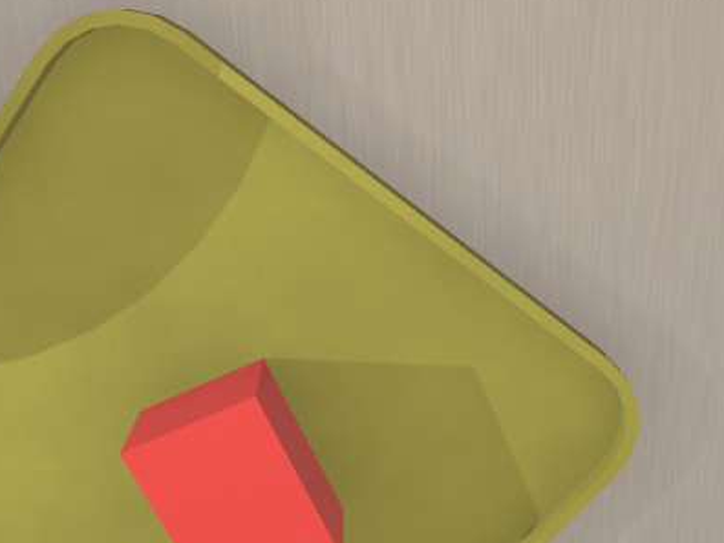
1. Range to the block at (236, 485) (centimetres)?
21.4 cm
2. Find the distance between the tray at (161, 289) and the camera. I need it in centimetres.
22.5 cm
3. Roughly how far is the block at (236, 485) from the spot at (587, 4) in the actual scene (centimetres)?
14.8 cm
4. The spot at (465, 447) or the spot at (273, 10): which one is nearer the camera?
the spot at (273, 10)
